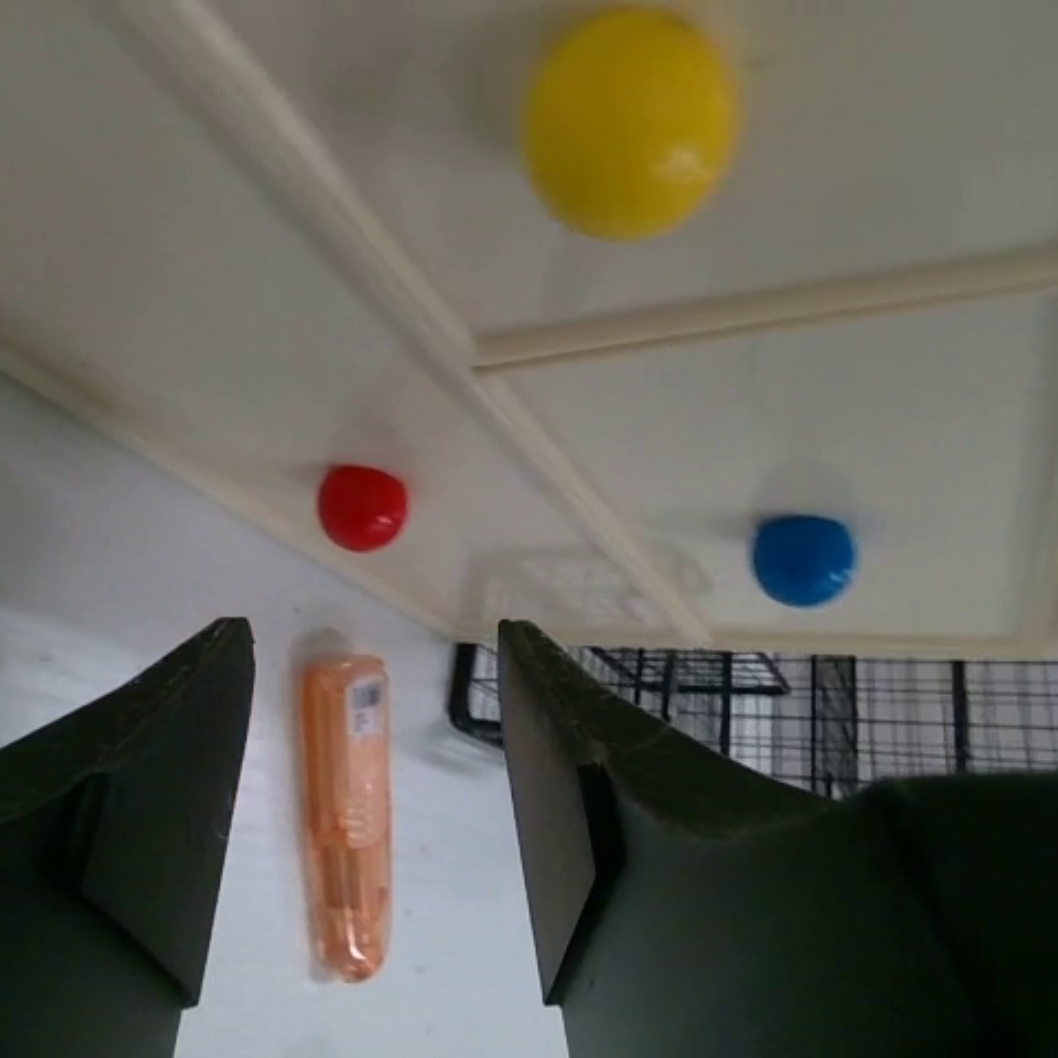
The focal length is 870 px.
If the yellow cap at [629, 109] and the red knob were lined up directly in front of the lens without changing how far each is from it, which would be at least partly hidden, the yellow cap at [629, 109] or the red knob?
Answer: The red knob.
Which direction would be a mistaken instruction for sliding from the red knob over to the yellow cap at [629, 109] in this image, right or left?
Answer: Left.
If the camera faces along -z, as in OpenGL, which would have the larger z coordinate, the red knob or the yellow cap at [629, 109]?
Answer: The yellow cap.
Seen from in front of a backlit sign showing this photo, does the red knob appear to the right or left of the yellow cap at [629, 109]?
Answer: Left.
